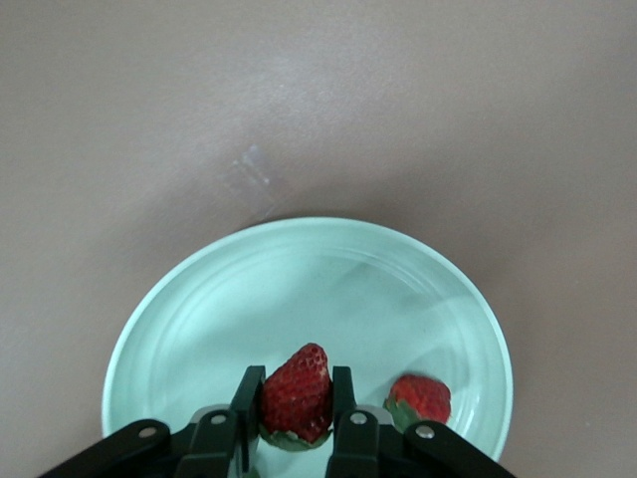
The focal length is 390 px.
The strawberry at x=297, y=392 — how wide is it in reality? 1.0 in
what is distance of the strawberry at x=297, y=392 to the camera 5.4 in
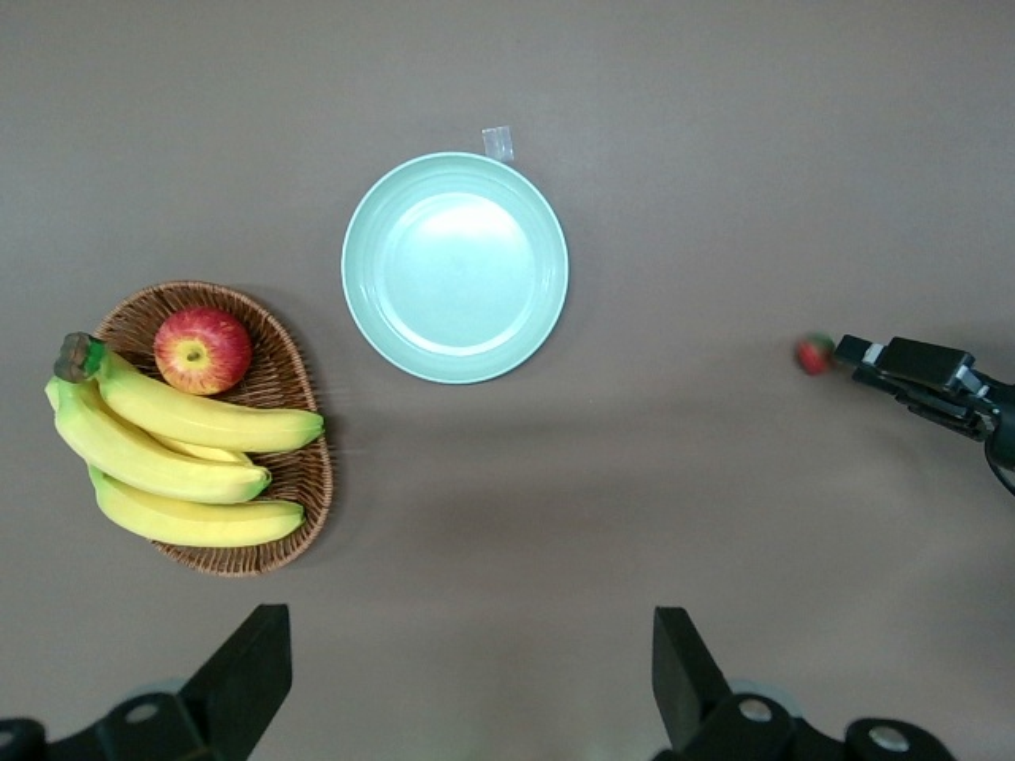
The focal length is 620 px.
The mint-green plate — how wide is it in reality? 7.7 in
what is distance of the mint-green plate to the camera 21.5 in
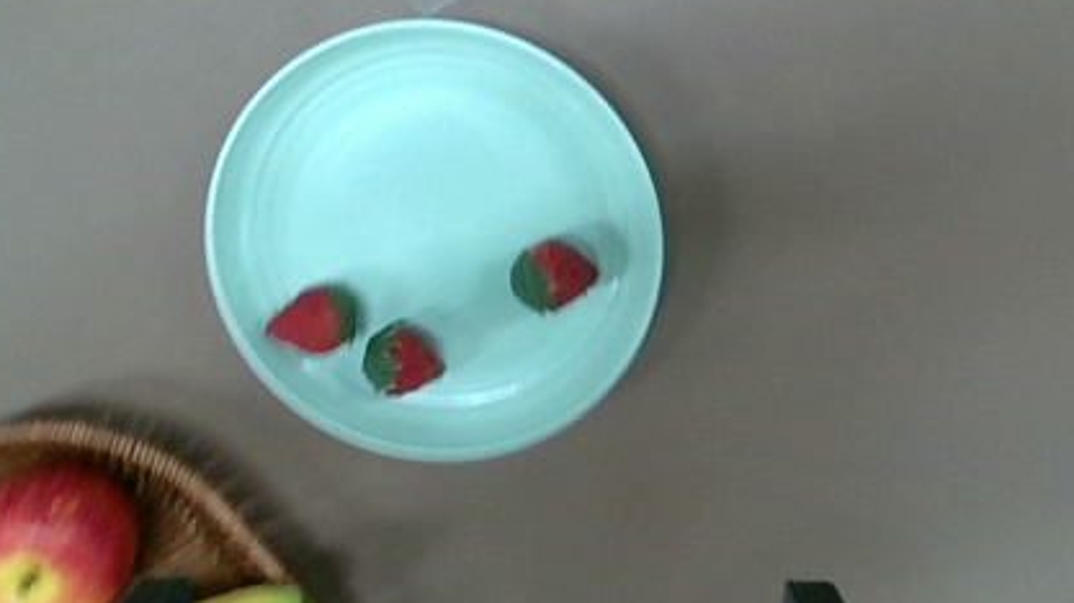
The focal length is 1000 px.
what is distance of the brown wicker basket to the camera 19.0 in
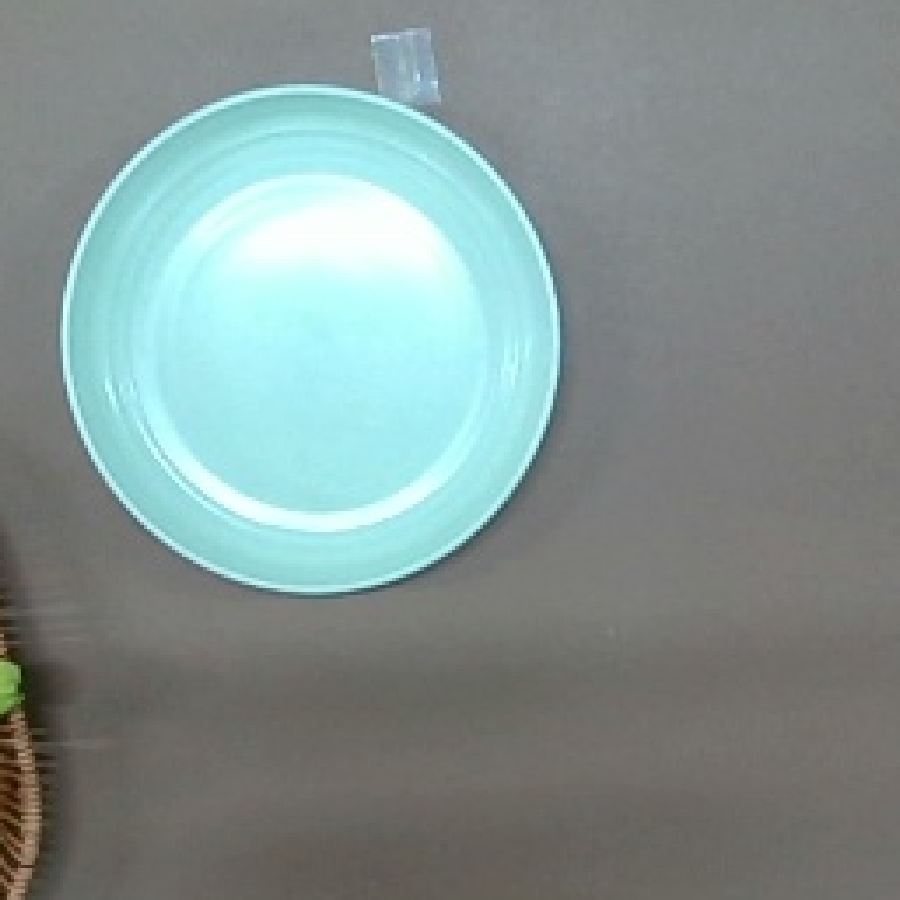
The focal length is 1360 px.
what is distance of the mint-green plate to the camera 21.6 in
